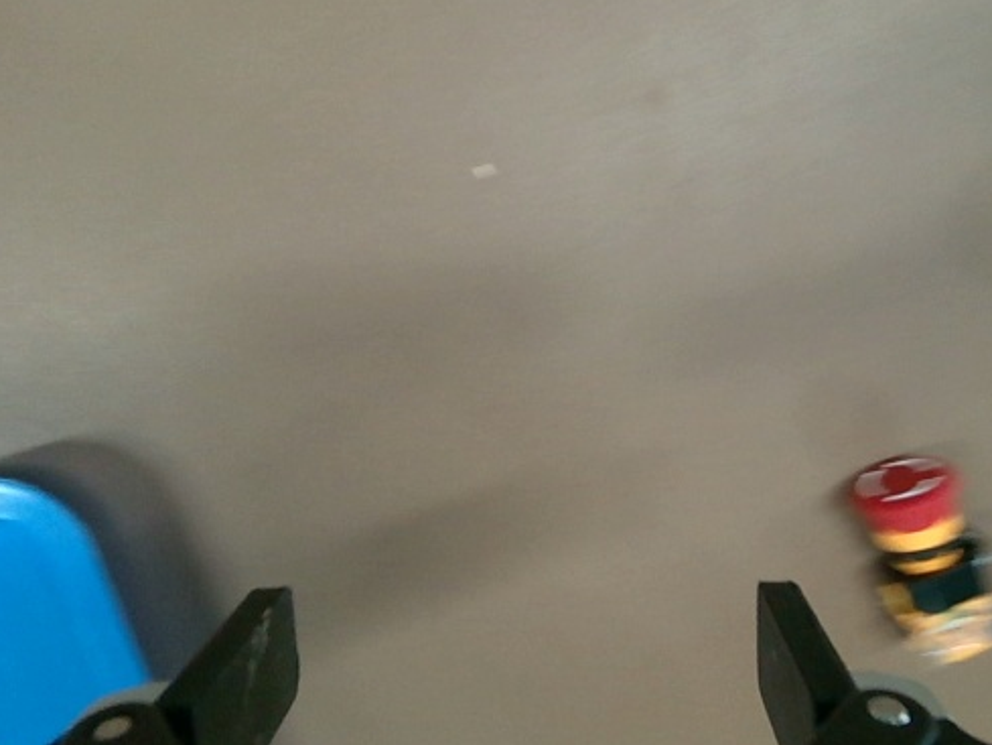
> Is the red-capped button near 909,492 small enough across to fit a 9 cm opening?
yep
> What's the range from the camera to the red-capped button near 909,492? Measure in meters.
Looks like 0.303 m.
